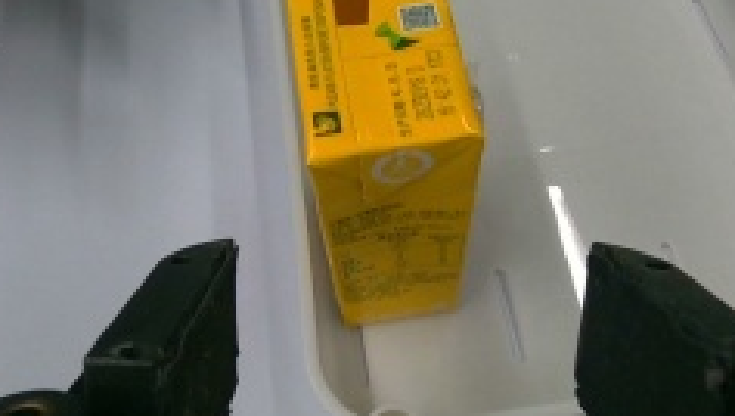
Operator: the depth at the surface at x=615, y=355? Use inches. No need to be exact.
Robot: 4 in
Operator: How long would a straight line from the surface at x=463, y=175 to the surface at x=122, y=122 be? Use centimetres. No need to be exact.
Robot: 19 cm
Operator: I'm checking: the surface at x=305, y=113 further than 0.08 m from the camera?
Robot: yep
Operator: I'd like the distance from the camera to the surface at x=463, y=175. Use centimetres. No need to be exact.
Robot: 17 cm
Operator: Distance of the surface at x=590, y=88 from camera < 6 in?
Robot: nope
